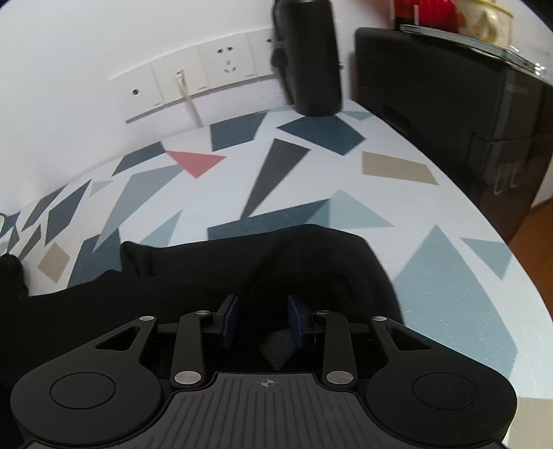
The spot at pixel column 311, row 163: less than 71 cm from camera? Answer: yes
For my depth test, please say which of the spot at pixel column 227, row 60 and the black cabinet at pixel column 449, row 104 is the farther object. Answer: spot at pixel column 227, row 60
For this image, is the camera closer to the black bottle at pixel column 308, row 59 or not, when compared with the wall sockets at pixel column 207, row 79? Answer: yes
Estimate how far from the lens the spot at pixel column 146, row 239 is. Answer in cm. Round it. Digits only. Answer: 26
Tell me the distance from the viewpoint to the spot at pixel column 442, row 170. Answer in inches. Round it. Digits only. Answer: 10
